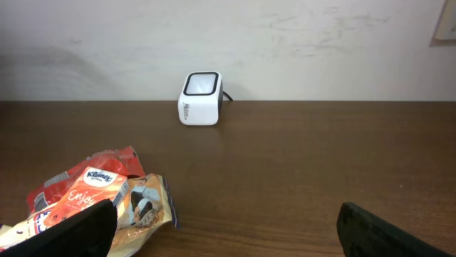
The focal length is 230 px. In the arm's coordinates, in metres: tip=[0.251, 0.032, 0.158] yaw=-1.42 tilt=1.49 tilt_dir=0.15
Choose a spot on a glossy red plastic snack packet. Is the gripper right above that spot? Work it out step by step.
Glossy red plastic snack packet: at (117, 161)
Going straight down, the gripper lands: below the picture
Error right in the picture: about -0.168 m
Error up in the picture: about 0.203 m
Picture right, in the arm's axes = (cos(yaw), sin(yaw)) = (cos(-1.42), sin(-1.42)) = (0.150, -0.989)
Picture up, in the arm's axes = (-sin(yaw), cos(yaw)) = (0.989, 0.150)
Move = error right * picture right + error up * picture up = -0.168 * (0.150, -0.989) + 0.203 * (0.989, 0.150) = (0.176, 0.197) m
Target = tip + move = (0.251, 0.032) + (0.176, 0.197) = (0.427, 0.229) m
Distance to move = sqrt(0.176^2 + 0.197^2) = 0.264 m
Lined up (within 0.02 m)? 0.264 >= 0.02, so no
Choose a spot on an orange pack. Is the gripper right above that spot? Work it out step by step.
Orange pack: at (100, 185)
Going straight down, the gripper lands: below the picture
Error right in the picture: about -0.150 m
Error up in the picture: about 0.129 m
Picture right, in the arm's axes = (cos(yaw), sin(yaw)) = (cos(-1.42), sin(-1.42)) = (0.150, -0.989)
Picture up, in the arm's axes = (-sin(yaw), cos(yaw)) = (0.989, 0.150)
Move = error right * picture right + error up * picture up = -0.150 * (0.150, -0.989) + 0.129 * (0.989, 0.150) = (0.105, 0.168) m
Target = tip + move = (0.251, 0.032) + (0.105, 0.168) = (0.356, 0.200) m
Distance to move = sqrt(0.105^2 + 0.168^2) = 0.198 m
Lined up (within 0.02 m)? 0.198 >= 0.02, so no
